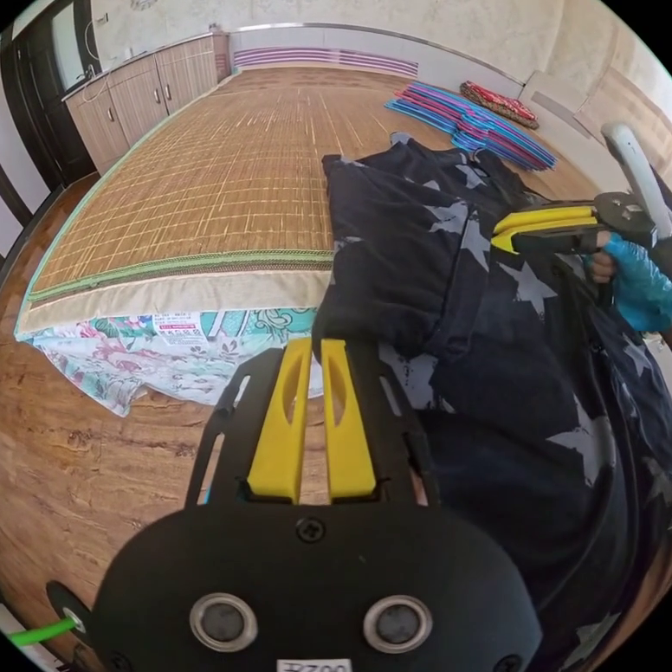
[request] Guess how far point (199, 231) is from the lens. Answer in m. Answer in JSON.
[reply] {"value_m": 0.246}
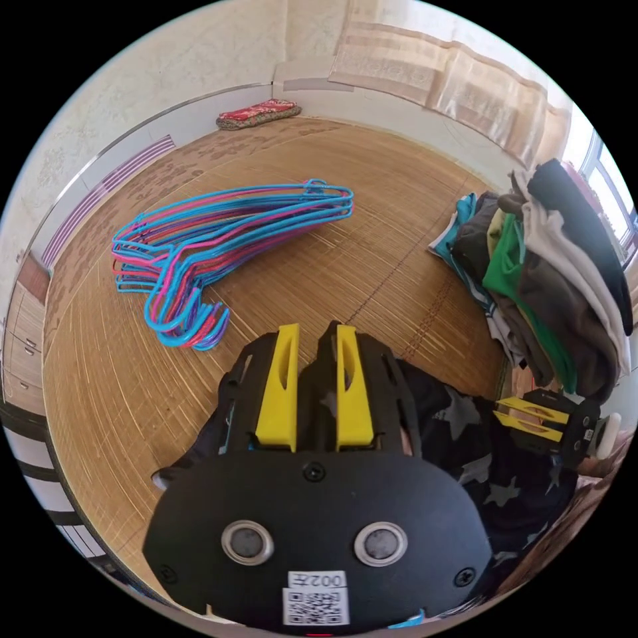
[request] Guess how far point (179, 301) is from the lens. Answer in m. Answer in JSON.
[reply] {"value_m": 0.206}
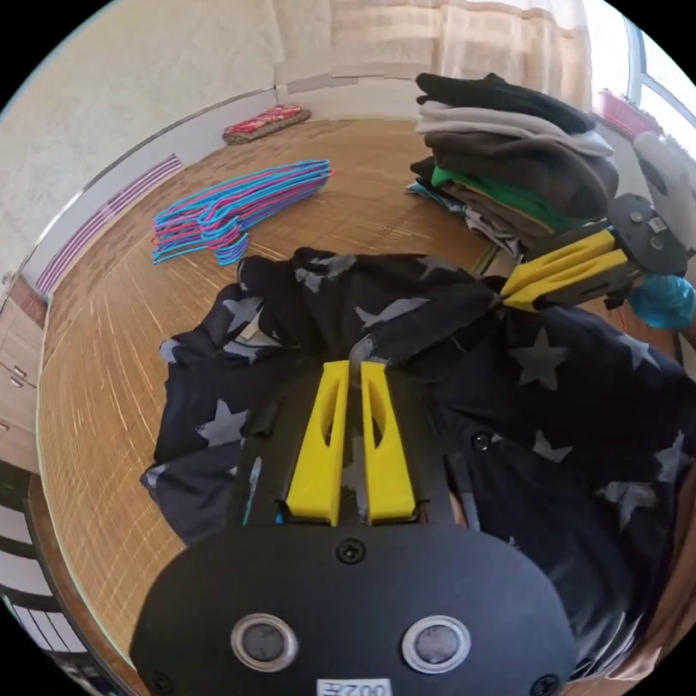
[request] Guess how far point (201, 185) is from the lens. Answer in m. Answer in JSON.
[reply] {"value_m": 0.938}
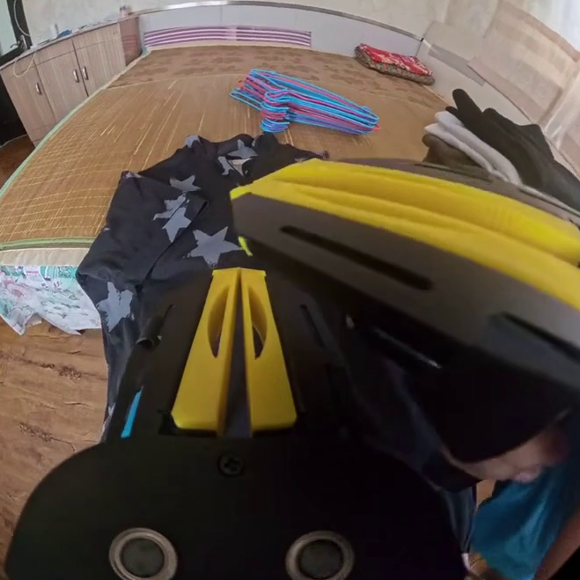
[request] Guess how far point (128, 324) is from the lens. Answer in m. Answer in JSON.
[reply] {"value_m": 0.354}
